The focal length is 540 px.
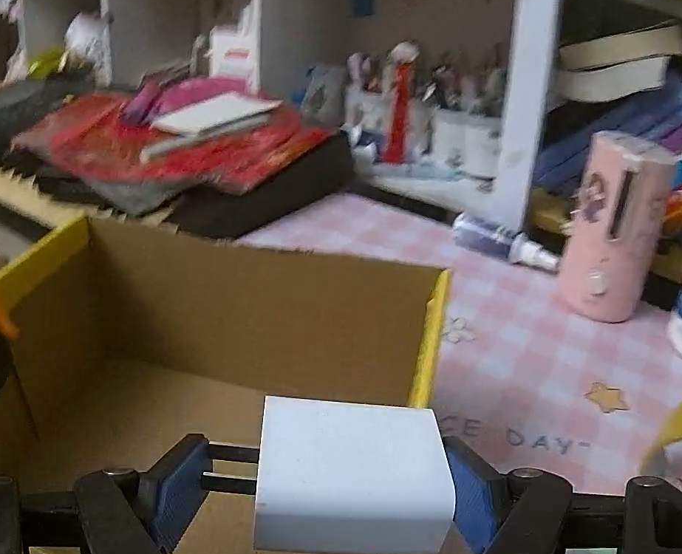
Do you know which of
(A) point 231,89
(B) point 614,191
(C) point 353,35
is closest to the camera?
(B) point 614,191

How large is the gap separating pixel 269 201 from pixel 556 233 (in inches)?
12.80

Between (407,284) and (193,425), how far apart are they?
16.4cm

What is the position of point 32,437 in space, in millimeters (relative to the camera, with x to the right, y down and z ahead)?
(-200, 102, 306)

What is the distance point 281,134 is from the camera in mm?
653

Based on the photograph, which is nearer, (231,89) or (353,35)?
(231,89)

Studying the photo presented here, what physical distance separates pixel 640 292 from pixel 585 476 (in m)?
0.230

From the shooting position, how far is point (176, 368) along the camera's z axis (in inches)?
15.09

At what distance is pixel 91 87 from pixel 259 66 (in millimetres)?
383

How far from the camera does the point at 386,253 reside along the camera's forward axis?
0.561 metres

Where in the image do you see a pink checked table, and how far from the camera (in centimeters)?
(518, 298), 50.2 centimeters

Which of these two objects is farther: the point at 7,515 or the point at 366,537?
the point at 366,537

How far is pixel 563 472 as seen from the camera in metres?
0.322

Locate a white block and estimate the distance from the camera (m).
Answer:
[352,479], 0.117 m

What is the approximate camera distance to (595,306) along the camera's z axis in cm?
47.1

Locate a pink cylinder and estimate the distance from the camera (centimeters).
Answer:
(618, 228), 43.1 centimeters

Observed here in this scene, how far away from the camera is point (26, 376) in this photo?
297 mm

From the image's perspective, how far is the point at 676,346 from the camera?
0.440m

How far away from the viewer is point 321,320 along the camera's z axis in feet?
1.106

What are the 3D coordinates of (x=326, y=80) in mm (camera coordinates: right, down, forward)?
(-20, -307, 824)
